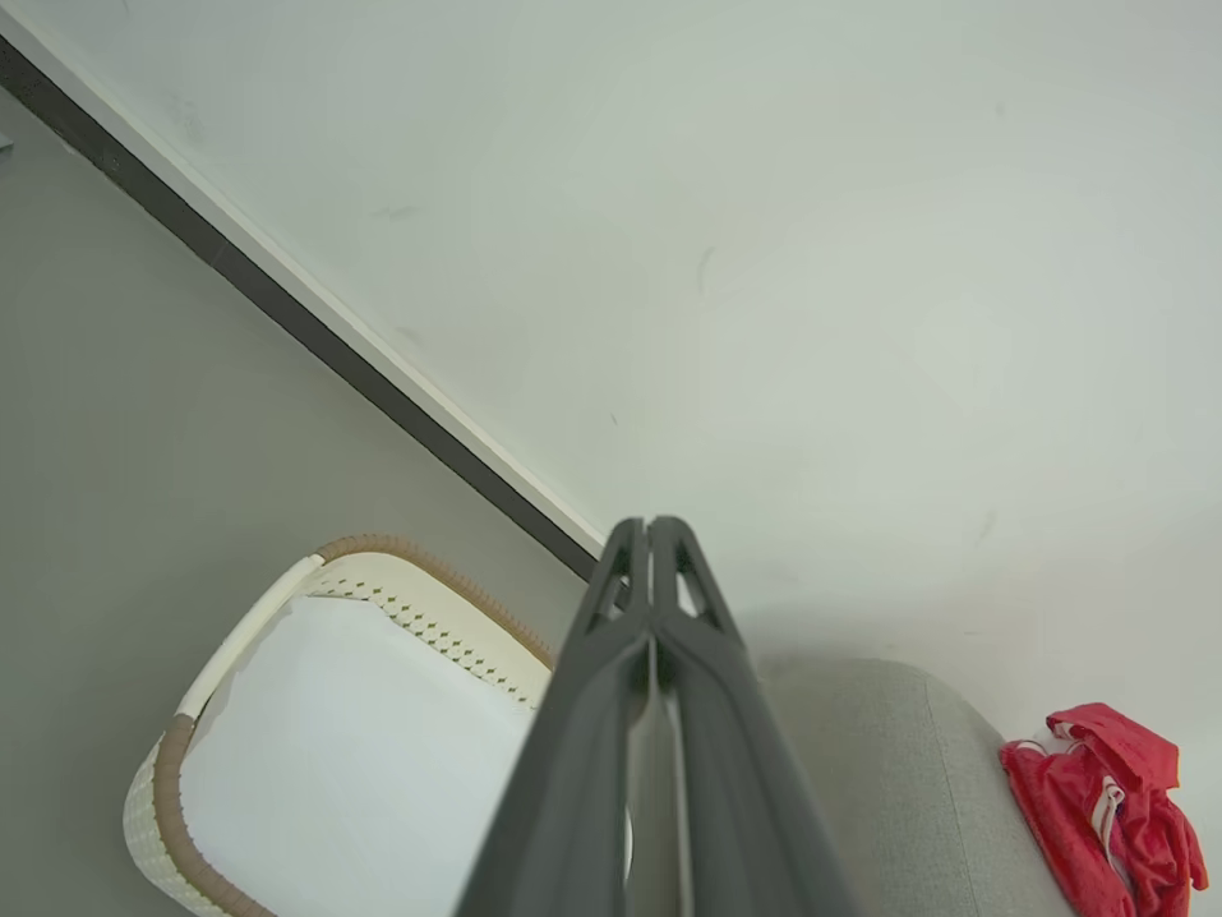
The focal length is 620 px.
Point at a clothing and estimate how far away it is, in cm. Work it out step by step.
Position in the image: (1108, 825)
Edge pixels: (1033, 835), (1171, 803)
Apparent span = sqrt((1171 - 1033)^2 + (835 - 803)^2) = 142 px
Real span ≈ 12.4 cm
Depth = focal length * real span / apparent span = 620 * 12.4 / 142 = 54.1 cm
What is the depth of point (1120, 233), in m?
0.49
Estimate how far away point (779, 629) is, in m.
0.84
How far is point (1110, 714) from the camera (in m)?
0.59
